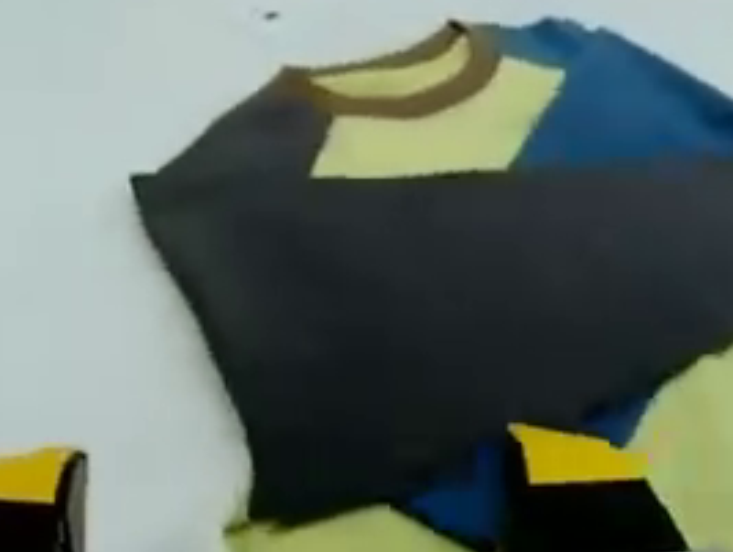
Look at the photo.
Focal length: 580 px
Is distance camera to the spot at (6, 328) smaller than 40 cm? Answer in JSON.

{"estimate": true}

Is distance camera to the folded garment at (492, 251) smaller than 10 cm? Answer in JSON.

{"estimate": false}

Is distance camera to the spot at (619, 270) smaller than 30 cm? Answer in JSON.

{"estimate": true}

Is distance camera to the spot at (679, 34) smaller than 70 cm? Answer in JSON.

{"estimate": true}

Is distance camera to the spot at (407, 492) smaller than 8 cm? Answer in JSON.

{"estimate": false}

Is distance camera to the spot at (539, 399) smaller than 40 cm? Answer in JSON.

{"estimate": true}

